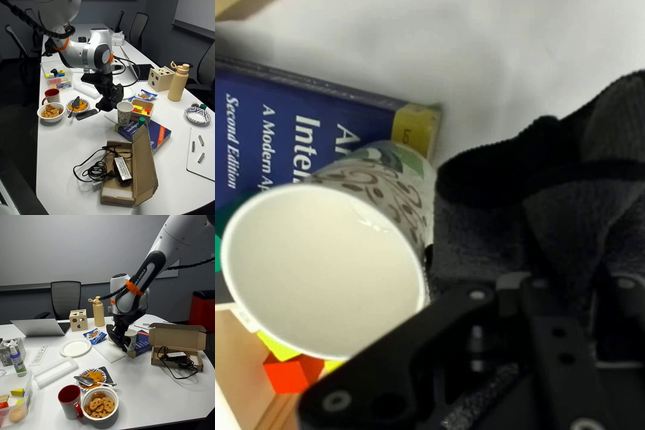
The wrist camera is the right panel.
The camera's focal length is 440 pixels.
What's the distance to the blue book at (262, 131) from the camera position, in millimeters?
298 millimeters.
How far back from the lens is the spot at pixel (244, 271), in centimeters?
20.7 centimeters from the camera.
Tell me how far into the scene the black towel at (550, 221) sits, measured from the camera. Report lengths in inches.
It's roughly 5.3 inches from the lens.
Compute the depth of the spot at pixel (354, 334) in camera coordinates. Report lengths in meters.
The camera is 0.221 meters from the spot at pixel (354, 334).
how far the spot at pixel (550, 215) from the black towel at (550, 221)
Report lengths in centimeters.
It comes to 0.2 centimeters.
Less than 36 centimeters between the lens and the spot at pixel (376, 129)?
Yes.
